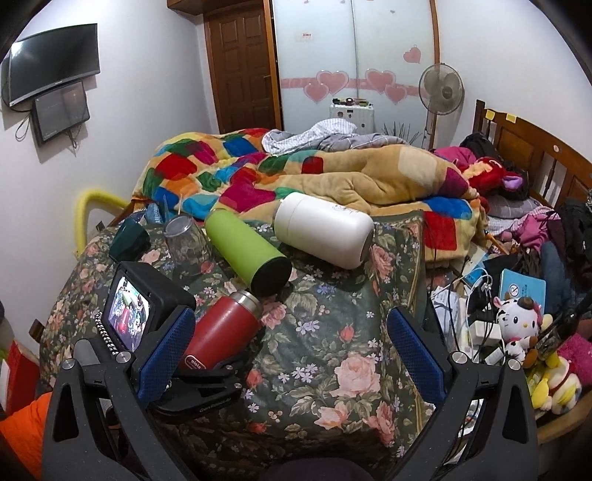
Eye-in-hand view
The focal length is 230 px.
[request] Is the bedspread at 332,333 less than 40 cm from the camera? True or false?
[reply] True.
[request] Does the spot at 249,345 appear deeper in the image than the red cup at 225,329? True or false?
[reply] True.
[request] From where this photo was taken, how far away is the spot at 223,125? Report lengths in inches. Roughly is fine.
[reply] About 103 in.
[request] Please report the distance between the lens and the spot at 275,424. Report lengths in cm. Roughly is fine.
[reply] About 19 cm.
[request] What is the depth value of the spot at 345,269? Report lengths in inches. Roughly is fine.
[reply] About 12 in.
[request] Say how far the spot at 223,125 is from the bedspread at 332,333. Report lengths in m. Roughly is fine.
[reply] About 3.01 m.
